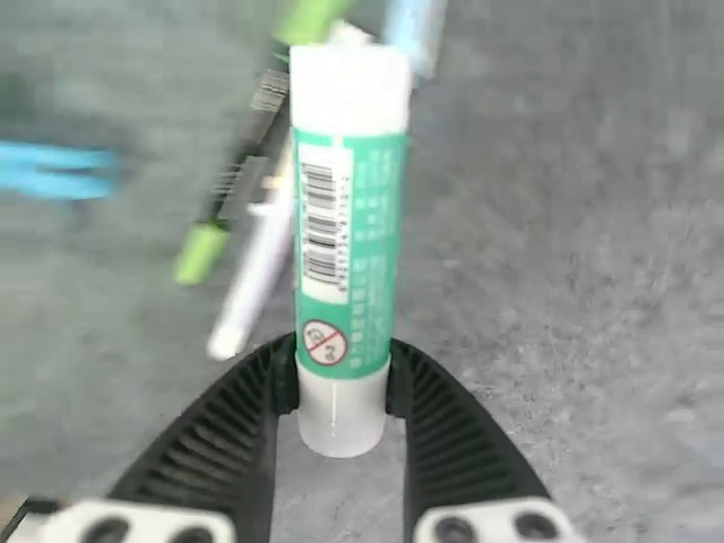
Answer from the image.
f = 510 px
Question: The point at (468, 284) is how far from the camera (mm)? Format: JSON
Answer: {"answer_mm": 232}

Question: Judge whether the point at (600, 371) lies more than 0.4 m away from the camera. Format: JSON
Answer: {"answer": false}

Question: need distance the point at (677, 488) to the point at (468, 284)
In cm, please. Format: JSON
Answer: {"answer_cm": 18}

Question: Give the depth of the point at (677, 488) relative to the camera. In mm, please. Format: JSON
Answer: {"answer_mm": 281}

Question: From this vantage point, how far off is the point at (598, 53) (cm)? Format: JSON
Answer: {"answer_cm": 21}

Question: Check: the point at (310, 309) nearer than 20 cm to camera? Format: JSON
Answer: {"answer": true}

